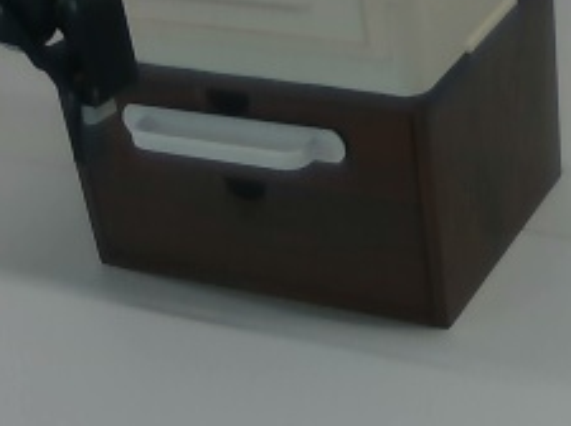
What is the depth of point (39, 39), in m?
0.802
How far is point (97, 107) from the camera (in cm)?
82.0
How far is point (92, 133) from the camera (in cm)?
82.3
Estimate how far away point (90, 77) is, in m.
0.794
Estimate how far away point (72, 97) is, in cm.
80.9
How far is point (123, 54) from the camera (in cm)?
80.1
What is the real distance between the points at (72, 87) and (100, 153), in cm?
4.4
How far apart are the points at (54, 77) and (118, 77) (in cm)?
3.5
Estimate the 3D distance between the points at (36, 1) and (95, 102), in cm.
6.1
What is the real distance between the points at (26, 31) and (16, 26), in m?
0.006
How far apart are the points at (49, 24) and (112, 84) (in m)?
0.050
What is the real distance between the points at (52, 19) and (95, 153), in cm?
7.4
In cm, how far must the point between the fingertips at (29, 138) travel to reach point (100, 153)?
5.5
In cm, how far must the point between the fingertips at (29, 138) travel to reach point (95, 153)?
5.7
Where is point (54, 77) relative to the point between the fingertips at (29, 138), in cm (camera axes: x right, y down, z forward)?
2.4, -2.7, -5.6
